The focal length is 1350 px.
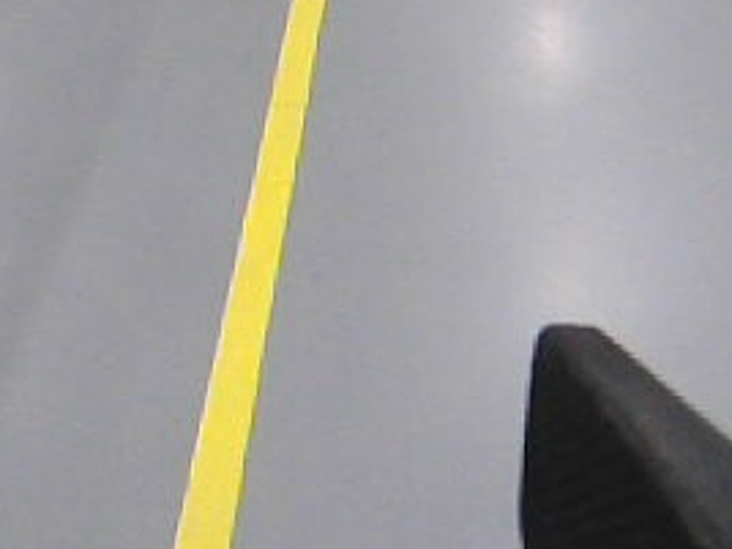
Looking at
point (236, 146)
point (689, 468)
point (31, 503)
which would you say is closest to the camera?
point (689, 468)

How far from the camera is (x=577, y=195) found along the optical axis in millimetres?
1902

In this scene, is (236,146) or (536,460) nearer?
(536,460)

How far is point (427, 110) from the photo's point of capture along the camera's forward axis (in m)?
2.06

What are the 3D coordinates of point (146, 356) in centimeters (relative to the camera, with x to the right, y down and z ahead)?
(-26.3, 9.8, 161.5)

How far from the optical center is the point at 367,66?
2.15 meters

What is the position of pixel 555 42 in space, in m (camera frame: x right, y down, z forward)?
(0.314, -0.384, 2.231)

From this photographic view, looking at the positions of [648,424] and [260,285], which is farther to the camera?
[260,285]

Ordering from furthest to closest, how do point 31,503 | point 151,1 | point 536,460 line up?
point 151,1 > point 31,503 > point 536,460

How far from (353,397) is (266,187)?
1.381ft

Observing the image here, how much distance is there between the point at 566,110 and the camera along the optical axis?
6.800 ft

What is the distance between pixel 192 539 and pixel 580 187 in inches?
31.45

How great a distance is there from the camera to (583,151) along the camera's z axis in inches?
78.12

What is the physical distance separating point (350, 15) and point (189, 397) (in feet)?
3.08

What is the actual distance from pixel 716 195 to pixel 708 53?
1.303 ft

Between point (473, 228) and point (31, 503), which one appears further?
point (473, 228)

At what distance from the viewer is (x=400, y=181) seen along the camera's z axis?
6.251 ft

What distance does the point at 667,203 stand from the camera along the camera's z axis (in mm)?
1895

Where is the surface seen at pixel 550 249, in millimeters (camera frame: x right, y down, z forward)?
(240, -34, 1805)

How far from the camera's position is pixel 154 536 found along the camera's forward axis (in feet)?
4.64

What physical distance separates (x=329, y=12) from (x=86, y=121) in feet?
1.69

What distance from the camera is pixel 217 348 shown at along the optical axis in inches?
64.12

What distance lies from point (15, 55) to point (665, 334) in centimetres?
110.6
